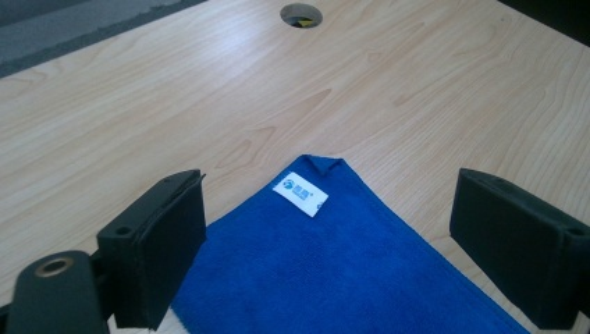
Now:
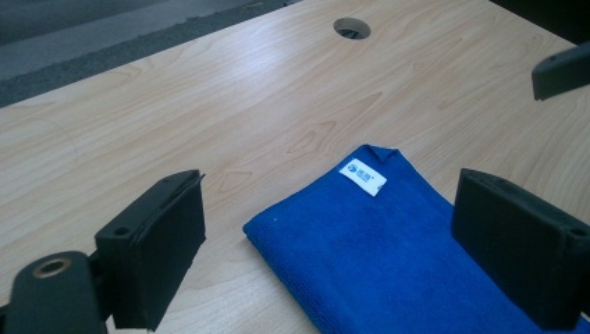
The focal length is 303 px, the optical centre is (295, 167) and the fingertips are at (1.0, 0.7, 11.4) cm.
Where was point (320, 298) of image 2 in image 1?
out of view
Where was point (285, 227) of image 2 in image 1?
[198, 266]
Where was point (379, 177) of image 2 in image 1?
[319, 193]
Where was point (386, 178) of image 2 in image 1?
[327, 194]
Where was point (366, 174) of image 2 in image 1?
[304, 191]
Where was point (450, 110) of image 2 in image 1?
[407, 106]
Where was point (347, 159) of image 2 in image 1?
[283, 173]
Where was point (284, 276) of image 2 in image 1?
[192, 331]
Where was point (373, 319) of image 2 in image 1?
out of view
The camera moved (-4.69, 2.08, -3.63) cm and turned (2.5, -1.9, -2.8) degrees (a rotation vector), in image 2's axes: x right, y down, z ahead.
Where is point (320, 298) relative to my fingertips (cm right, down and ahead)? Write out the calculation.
Match in image 1: out of view, so can't triangulate
Depth ≈ 19.4 cm
Right of the camera = (x - centre x) × depth / focal length = (320 - 295) × 19.4 / 303 = 1.6 cm
Down from the camera = (y - centre y) × depth / focal length = (298 - 167) × 19.4 / 303 = 8.4 cm
From the fingertips = (right, down, depth) - fingertips = (1.6, 8.4, 19.4) - (1.0, 0.7, 11.4) = (0.6, 7.7, 8.0) cm
If I closed now, would that point be between the fingertips? no
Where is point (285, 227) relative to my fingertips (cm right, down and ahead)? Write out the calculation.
Match in image 1: (198, 266)
Lens distortion: small
With the camera's turn undone = (198, 266) rotated by (-2.5, 1.9, 2.8) degrees = (203, 275)
Disparity in x = 203 - 285 = -82 px
Pixels from centre = 203 - 295 = -92 px
Depth = (focal length × move right - pixels from centre × move ahead) / disparity = (303 × (-4.69) - (-92) × (-3.63)) / (-82) = (-1421.07 - 333.96) / (-82) = -1755.03 / (-82) = 21.4 cm
Right of the camera = (x - centre x) × depth / focal length = (285 - 295) × 21.4 / 303 = -0.7 cm
Down from the camera = (y - centre y) × depth / focal length = (227 - 167) × 21.4 / 303 = 4.2 cm
From the fingertips = (right, down, depth) - fingertips = (-0.7, 4.2, 21.4) - (1.0, 0.7, 11.4) = (-1.7, 3.5, 10.0) cm
If I closed now, would that point be between the fingertips? no
